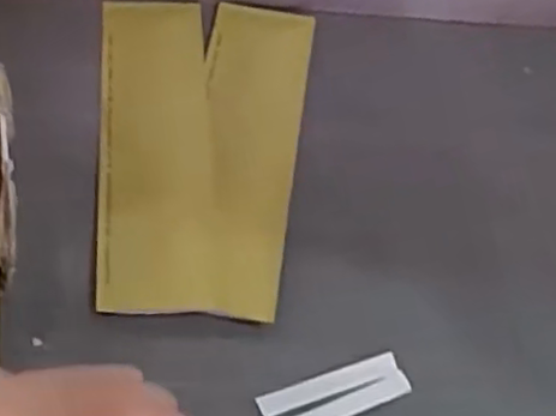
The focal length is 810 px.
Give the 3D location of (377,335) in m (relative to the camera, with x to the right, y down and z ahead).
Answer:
(0.061, 0.079, 0.529)

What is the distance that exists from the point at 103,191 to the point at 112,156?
0.031m

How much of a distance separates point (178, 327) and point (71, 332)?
66mm

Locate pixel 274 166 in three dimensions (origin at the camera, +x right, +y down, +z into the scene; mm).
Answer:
(-4, -30, 573)

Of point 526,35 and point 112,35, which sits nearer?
point 112,35

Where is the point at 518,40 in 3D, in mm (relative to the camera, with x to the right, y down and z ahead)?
(199, -142, 709)

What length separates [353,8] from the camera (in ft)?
2.248

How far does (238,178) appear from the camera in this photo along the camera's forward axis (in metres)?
0.572

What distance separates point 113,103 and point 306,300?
0.662 feet

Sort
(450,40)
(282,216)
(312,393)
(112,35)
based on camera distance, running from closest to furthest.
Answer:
(312,393) < (282,216) < (112,35) < (450,40)

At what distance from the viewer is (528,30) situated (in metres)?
0.715

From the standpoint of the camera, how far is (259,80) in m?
0.613

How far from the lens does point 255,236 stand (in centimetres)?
54.4

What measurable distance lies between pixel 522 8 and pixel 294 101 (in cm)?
23.1

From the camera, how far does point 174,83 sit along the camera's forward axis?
606mm

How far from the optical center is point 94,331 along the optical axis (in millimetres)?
490

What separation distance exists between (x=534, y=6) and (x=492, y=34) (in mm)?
38

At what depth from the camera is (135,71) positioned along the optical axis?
61.1 cm

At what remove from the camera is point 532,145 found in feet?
2.142

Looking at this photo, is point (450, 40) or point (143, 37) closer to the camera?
point (143, 37)

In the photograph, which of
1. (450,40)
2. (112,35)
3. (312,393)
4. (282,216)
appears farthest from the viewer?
(450,40)

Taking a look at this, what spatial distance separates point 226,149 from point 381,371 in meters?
0.185
